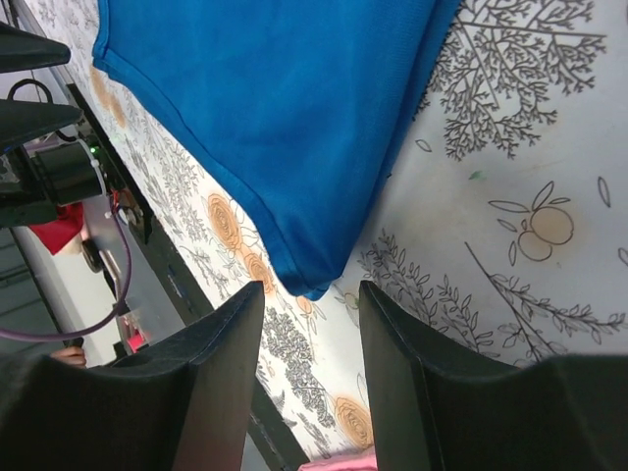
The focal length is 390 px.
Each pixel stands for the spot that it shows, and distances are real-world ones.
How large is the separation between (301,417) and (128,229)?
0.35 meters

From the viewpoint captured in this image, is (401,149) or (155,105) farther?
(155,105)

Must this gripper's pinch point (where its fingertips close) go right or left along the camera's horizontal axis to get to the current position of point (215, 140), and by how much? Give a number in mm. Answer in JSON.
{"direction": "left", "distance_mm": 50}

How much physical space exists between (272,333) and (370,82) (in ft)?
0.61

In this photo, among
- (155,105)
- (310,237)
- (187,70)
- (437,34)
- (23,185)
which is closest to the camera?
(437,34)

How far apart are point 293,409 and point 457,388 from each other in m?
0.26

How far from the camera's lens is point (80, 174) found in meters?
0.40

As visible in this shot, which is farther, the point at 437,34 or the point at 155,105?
the point at 155,105

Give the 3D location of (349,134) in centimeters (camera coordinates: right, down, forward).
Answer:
(1.1, -3.4, 12.4)

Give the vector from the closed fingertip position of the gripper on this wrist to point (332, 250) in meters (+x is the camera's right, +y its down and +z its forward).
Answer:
(0.008, -0.015, 0.000)

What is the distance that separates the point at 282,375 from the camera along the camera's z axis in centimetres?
27.2

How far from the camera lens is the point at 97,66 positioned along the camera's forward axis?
0.26 metres

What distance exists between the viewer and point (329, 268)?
15.3 cm

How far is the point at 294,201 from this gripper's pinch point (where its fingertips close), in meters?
0.04

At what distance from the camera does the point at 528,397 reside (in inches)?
1.49

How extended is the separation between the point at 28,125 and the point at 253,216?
170 mm

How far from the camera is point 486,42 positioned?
91mm

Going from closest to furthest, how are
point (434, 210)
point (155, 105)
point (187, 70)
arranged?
point (434, 210), point (187, 70), point (155, 105)

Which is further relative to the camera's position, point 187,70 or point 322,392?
point 322,392

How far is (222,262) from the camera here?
0.911 ft

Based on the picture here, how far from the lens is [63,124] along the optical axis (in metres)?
0.25

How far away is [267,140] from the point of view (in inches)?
6.51

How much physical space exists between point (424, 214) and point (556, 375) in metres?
0.09

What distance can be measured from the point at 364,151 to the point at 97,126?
1.309 feet

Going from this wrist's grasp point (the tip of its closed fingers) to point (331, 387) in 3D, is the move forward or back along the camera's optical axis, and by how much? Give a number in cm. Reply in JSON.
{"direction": "forward", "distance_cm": 7.2}

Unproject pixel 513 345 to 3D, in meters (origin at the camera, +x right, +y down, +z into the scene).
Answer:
(0.061, 0.032, 0.117)

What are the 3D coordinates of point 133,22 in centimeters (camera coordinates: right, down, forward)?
(-10.6, -12.8, 22.5)
